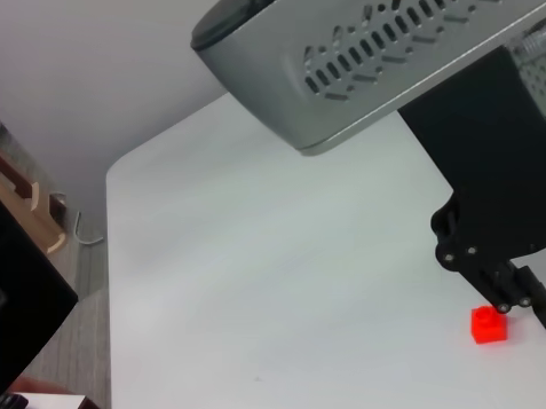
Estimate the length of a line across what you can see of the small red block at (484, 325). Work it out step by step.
True span ≈ 1.7 cm
Edges: (471, 325), (506, 325)
Apparent span = 506 − 471 = 35 px
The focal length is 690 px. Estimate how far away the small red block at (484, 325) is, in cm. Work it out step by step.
Depth = focal length × true span ÷ apparent span = 690 × 1.7 ÷ 35 = 33.5 cm
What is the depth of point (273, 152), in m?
0.592
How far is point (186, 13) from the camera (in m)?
0.723
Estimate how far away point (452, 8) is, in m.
0.180
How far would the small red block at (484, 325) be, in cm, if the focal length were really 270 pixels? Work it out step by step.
Depth = focal length × true span ÷ apparent span = 270 × 1.7 ÷ 35 = 13.1 cm
